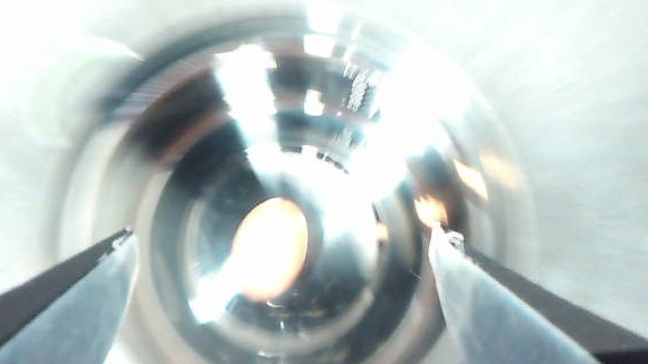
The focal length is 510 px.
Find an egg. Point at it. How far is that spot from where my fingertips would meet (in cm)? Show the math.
Where the fingertips would meet: pixel (293, 242), depth ≈ 13.4 cm
Egg: pixel (268, 247), depth ≈ 34.0 cm
Ahead = object depth − fingertip depth = 34.0 − 13.4 = 20.6 cm
Right of the fingertips ≈ -1.7 cm
Down from the fingertips ≈ 4.4 cm
Straight-line distance = √(ahead² + right² + down²) = √(20.6² + (-1.7)² + 4.4²) = 21.1 cm
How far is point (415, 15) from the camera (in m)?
0.422
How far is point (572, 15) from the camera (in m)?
0.416
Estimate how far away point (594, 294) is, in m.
0.359
